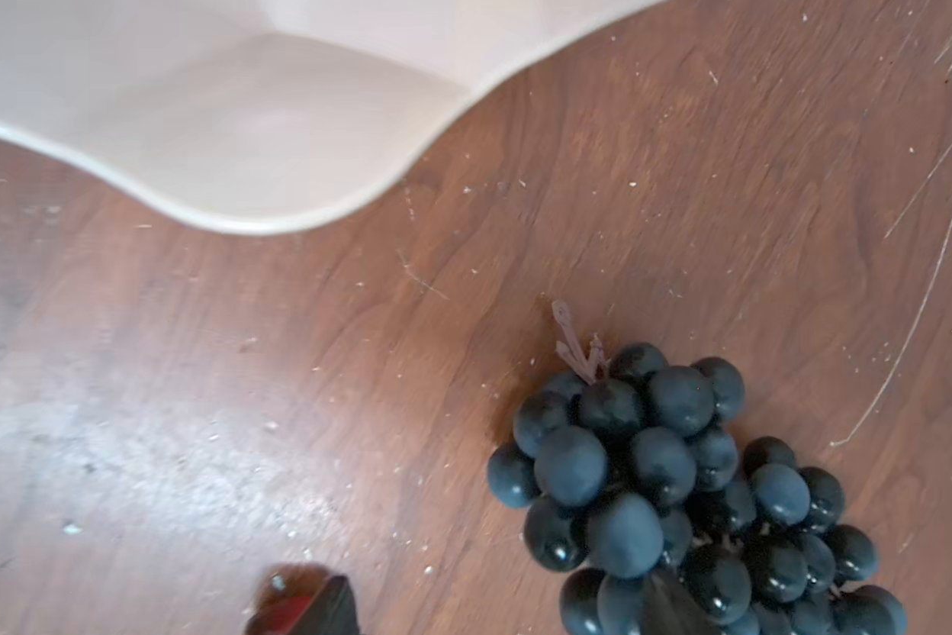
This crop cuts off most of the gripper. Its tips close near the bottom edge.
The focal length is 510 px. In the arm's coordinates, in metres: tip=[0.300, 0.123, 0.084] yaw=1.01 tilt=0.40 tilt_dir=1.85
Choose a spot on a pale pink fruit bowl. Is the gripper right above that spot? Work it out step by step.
Pale pink fruit bowl: pixel (272, 63)
Where the gripper would land: (430, 438)
Error right in the image ≈ -0.034 m
Error up in the image ≈ 0.094 m
Image right, in the arm's axes = (cos(yaw), sin(yaw)) = (cos(1.01), sin(1.01)) = (0.532, 0.847)
Image up, in the arm's axes = (-sin(yaw), cos(yaw)) = (-0.847, 0.532)
Move = error right * image right + error up * image up = -0.034 * (0.532, 0.847) + 0.094 * (-0.847, 0.532) = (-0.098, 0.021) m
New position = tip + move = (0.300, 0.123) + (-0.098, 0.021) = (0.202, 0.144) m
Distance to move = sqrt((-0.098)^2 + 0.021^2) = 0.100 m
Lined up (within 0.02 m)? 0.100 >= 0.02, so no
